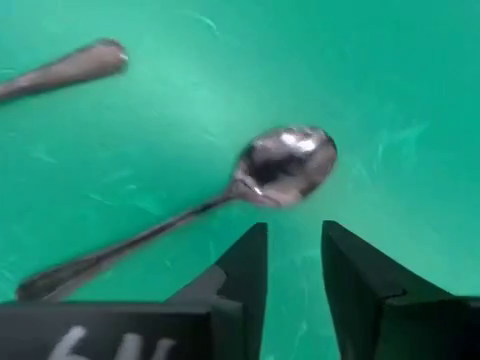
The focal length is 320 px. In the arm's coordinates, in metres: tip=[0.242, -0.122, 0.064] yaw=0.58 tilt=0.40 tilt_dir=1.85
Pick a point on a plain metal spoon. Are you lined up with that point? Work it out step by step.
Plain metal spoon: pixel (282, 168)
Where the gripper would land: (263, 216)
Gap right in the picture ≈ 0.009 m
Gap up in the picture ≈ 0.026 m
Picture right, in the arm's axes = (cos(yaw), sin(yaw)) = (cos(0.58), sin(0.58)) = (0.836, 0.548)
Picture up, in the arm's axes = (-sin(yaw), cos(yaw)) = (-0.548, 0.836)
Move = gap right · picture right + gap up · picture up = 0.009 · (0.836, 0.548) + 0.026 · (-0.548, 0.836) = (-0.007, 0.027) m
New position = tip + move = (0.242, -0.122) + (-0.007, 0.027) = (0.235, -0.095) m
Length of the move = √((-0.007)² + 0.027²) = 0.028 m
Lined up (within 0.02 m)? 0.028 ≥ 0.02, so no
